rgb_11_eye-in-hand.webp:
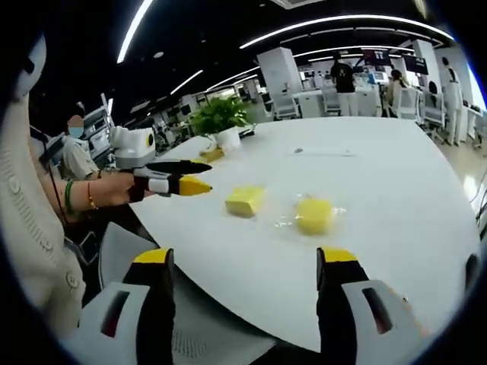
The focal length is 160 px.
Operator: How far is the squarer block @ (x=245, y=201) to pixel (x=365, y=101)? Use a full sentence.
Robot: The distance of the squarer block @ (x=245, y=201) from pixel (x=365, y=101) is about 3.119 metres.
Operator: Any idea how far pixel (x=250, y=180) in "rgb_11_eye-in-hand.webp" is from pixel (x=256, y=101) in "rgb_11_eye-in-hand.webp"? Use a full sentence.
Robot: The segment joining pixel (x=250, y=180) in "rgb_11_eye-in-hand.webp" and pixel (x=256, y=101) in "rgb_11_eye-in-hand.webp" has a length of 5.604 metres.
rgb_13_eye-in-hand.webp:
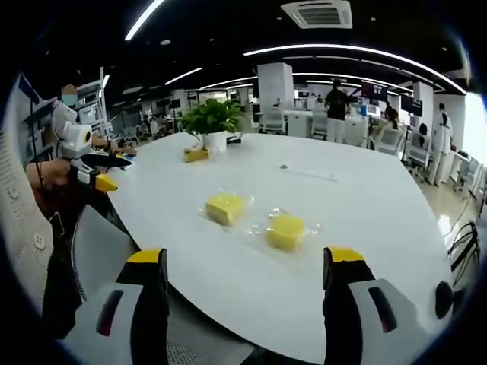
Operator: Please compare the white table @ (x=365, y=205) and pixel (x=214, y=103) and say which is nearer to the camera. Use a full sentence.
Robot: When the white table @ (x=365, y=205) and pixel (x=214, y=103) are compared by distance to the camera, the closer is the white table @ (x=365, y=205).
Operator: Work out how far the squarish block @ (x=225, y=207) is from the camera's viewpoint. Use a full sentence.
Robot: The distance from the camera to the squarish block @ (x=225, y=207) is 0.400 metres.
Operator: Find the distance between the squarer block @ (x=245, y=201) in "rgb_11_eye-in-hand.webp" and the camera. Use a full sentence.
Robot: The depth at the squarer block @ (x=245, y=201) in "rgb_11_eye-in-hand.webp" is 0.402 metres.
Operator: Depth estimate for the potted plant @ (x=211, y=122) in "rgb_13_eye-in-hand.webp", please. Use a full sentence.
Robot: The photo places the potted plant @ (x=211, y=122) in "rgb_13_eye-in-hand.webp" at a depth of 0.771 metres.
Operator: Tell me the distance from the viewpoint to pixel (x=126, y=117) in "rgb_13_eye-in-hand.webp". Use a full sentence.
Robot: Judging by eye, pixel (x=126, y=117) in "rgb_13_eye-in-hand.webp" is 4.525 metres from the camera.
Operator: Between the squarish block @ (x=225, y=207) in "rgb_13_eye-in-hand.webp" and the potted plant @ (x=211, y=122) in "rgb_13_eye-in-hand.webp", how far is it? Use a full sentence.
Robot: The real-world distance between the potted plant @ (x=211, y=122) in "rgb_13_eye-in-hand.webp" and the squarish block @ (x=225, y=207) in "rgb_13_eye-in-hand.webp" is approximately 0.536 metres.
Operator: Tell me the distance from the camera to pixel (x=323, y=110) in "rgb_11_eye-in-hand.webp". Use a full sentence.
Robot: The z-distance from the camera to pixel (x=323, y=110) in "rgb_11_eye-in-hand.webp" is 2.768 metres.
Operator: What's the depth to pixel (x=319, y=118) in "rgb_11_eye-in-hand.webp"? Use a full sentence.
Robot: Measured from the camera, pixel (x=319, y=118) in "rgb_11_eye-in-hand.webp" is 1.004 metres away.
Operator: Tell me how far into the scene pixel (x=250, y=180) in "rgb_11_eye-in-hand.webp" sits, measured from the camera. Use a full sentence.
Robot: Relative to the camera, pixel (x=250, y=180) in "rgb_11_eye-in-hand.webp" sits at a depth of 0.573 metres.
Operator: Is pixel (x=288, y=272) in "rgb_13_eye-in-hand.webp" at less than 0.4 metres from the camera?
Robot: Yep
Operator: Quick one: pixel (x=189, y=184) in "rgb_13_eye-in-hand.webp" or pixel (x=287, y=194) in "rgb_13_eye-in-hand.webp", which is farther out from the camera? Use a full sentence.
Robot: Measured from the camera, the farther of pixel (x=287, y=194) in "rgb_13_eye-in-hand.webp" and pixel (x=189, y=184) in "rgb_13_eye-in-hand.webp" is pixel (x=189, y=184) in "rgb_13_eye-in-hand.webp".
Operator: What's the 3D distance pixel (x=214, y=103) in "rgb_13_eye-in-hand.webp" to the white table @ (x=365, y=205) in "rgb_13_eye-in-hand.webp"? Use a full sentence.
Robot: A straight line from pixel (x=214, y=103) in "rgb_13_eye-in-hand.webp" to the white table @ (x=365, y=205) in "rgb_13_eye-in-hand.webp" would be 0.844 metres long.
